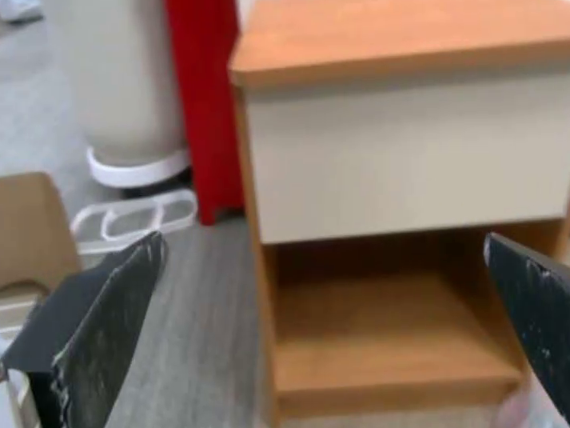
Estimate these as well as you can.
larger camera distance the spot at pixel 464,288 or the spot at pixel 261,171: the spot at pixel 464,288
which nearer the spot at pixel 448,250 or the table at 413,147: the table at 413,147
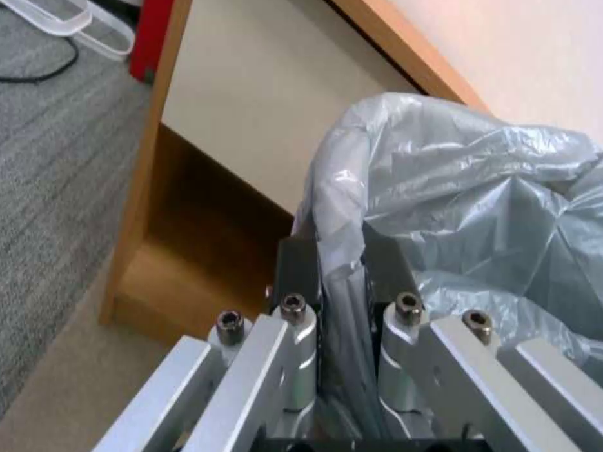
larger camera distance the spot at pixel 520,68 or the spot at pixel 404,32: the spot at pixel 520,68
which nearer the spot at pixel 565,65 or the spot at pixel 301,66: the spot at pixel 301,66
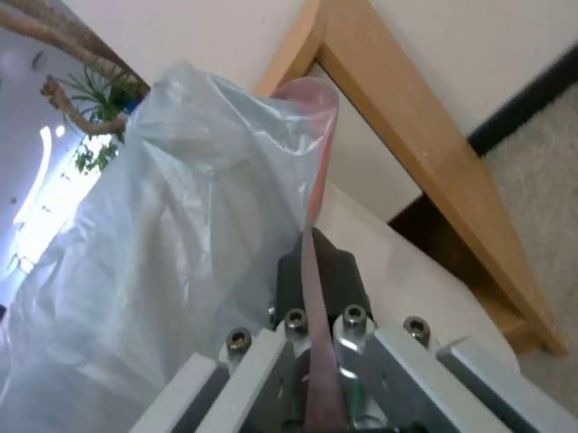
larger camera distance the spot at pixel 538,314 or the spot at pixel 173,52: the spot at pixel 173,52
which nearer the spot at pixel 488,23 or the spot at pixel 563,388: the spot at pixel 563,388
